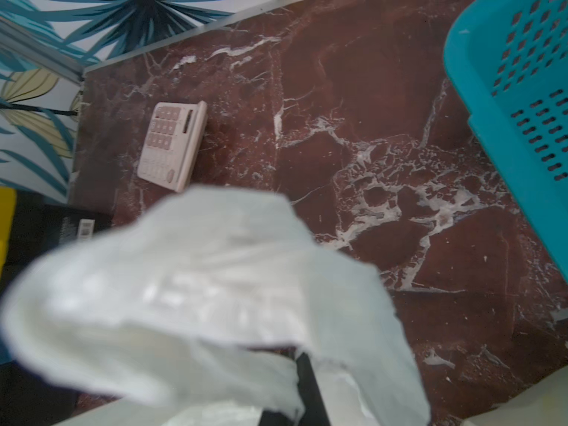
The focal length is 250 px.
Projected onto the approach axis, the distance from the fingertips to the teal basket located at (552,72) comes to 190 millimeters.
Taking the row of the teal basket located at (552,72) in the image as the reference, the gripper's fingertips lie below it.
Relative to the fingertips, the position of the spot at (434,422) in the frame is lower.
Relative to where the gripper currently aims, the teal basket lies 227 millimeters to the right and 98 millimeters up.
